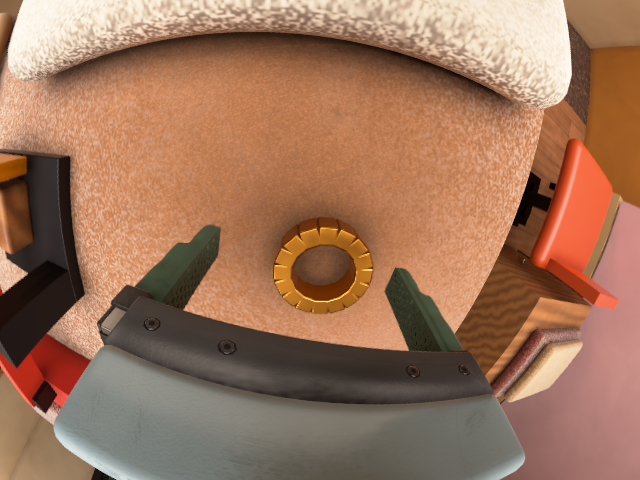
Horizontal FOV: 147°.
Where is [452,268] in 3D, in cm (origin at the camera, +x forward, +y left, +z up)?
(23.7, -14.0, -3.0)

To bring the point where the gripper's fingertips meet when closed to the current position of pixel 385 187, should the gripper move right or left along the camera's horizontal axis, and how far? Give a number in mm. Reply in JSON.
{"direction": "right", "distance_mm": 62}

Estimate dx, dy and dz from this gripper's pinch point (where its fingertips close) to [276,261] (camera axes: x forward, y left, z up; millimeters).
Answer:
(39, 26, -3)

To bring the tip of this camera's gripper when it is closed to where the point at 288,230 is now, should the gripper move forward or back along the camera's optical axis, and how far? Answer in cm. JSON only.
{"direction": "forward", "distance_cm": 5.7}

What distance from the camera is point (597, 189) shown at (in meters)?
0.484

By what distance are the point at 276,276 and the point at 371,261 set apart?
3.03 inches

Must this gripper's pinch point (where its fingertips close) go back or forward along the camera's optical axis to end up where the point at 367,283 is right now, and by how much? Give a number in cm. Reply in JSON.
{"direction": "forward", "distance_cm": 5.3}

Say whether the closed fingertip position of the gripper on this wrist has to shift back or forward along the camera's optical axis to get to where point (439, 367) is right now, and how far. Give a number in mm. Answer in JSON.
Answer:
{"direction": "back", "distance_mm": 89}

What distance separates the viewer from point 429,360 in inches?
2.58

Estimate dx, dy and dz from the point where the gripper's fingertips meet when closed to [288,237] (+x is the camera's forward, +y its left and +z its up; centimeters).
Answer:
(3.9, 1.7, 1.5)

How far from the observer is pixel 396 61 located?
0.160 m

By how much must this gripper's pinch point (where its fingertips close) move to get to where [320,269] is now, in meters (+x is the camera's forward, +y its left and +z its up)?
(0.073, -0.008, -0.013)

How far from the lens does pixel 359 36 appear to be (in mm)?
119

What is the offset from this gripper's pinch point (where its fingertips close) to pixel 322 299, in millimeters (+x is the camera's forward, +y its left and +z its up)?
(57, -10, -37)

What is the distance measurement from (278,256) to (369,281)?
7.8 cm

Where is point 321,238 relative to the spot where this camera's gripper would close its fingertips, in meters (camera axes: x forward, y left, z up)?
(0.034, -0.009, 0.015)

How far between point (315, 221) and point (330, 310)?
0.079m

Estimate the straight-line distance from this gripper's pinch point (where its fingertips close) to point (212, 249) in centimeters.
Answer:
5.7

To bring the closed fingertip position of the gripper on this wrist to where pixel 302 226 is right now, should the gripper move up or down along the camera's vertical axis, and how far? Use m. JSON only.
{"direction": "up", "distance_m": 0.024}

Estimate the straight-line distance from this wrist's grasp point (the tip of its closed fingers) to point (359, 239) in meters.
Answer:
0.054
